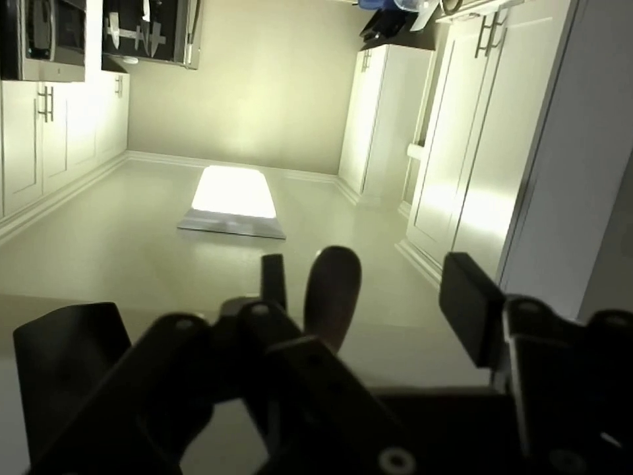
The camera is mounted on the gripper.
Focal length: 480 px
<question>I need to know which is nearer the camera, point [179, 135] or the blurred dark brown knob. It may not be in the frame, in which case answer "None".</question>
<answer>The blurred dark brown knob is closer to the camera.</answer>
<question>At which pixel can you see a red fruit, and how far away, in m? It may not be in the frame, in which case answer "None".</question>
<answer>None</answer>
